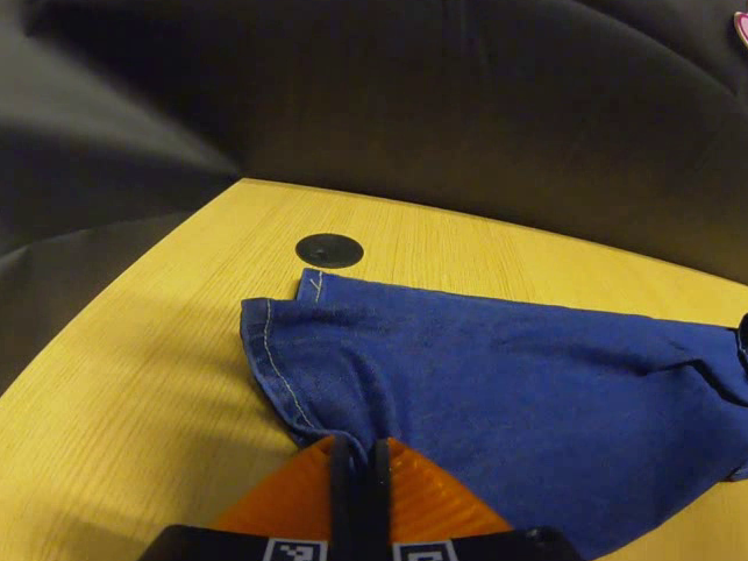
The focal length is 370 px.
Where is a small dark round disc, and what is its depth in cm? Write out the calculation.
Position in the image: (328, 249)
Opposite edges: (296, 250), (362, 250)
Span in the image = 362 − 296 = 66 px
Physical span ≈ 5.0 cm
Distance = focal length × physical span / span in the image = 370 × 5.0 / 66 = 28.0 cm
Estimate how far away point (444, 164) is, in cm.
30.6
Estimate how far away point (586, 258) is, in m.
0.32
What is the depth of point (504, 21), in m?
0.18
